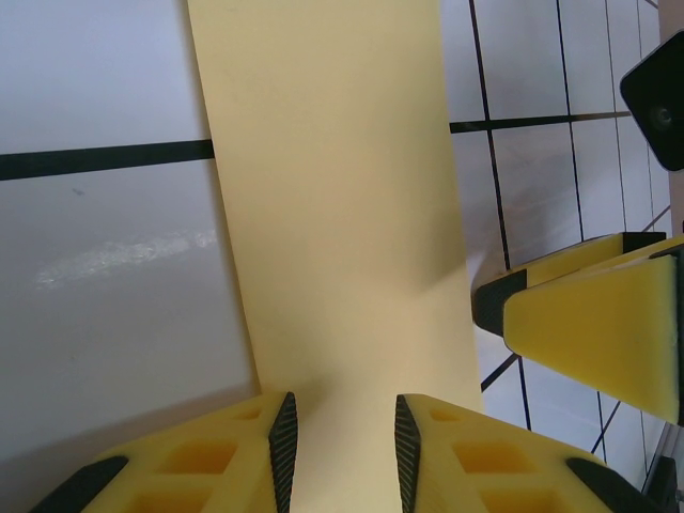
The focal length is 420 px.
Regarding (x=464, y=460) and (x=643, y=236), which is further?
(x=643, y=236)

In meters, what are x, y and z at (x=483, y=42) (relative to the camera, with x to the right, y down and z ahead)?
(0.058, -0.088, 0.171)

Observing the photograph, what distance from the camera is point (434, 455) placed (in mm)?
64

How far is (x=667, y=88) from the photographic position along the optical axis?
141mm

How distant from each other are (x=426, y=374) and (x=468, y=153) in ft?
0.276

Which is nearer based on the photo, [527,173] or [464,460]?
[464,460]

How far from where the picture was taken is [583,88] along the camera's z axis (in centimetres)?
25.5

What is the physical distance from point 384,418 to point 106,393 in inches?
3.07

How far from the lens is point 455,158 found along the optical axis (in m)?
0.155

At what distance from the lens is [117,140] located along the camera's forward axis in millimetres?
76

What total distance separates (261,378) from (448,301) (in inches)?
3.09

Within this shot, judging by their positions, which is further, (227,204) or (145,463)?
(227,204)

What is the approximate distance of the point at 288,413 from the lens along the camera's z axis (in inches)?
3.30

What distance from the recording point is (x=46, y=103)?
6.9 centimetres

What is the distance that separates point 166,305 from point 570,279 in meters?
0.094

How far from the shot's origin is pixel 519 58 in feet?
0.638

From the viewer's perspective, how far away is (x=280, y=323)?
0.100 metres

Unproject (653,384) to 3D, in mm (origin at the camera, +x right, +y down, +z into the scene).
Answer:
(66, 26, 88)

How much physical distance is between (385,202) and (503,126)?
8.9 centimetres

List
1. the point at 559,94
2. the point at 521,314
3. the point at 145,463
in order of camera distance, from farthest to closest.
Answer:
the point at 559,94, the point at 521,314, the point at 145,463

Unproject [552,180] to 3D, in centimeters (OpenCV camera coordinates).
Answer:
(11.1, -4.1, 21.9)

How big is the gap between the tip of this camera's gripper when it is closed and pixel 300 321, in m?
0.024

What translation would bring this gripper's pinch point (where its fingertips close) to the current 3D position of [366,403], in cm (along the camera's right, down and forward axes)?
(0.6, 0.7, 2.6)

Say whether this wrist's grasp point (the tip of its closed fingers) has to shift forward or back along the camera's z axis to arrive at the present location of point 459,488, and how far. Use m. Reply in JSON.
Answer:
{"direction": "back", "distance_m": 0.038}

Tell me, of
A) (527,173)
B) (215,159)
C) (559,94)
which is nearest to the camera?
(215,159)

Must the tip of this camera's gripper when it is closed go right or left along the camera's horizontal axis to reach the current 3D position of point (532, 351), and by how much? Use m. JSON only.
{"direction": "right", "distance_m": 0.048}

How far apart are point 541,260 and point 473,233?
0.105ft
